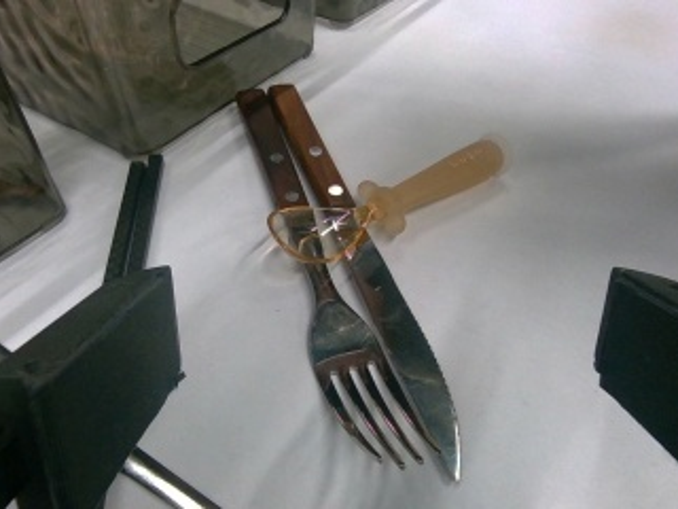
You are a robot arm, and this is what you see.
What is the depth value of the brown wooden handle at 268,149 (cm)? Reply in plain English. Its depth is about 21.2 centimeters.
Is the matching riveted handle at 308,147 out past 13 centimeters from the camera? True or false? true
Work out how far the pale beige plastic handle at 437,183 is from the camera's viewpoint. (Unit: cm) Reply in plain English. Close to 19.9 centimeters.
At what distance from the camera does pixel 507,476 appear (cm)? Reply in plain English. It's about 13.4 centimeters away.
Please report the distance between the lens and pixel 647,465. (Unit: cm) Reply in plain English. The depth is 14.0 centimeters.
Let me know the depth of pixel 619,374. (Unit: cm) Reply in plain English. 8.0 centimeters or so.
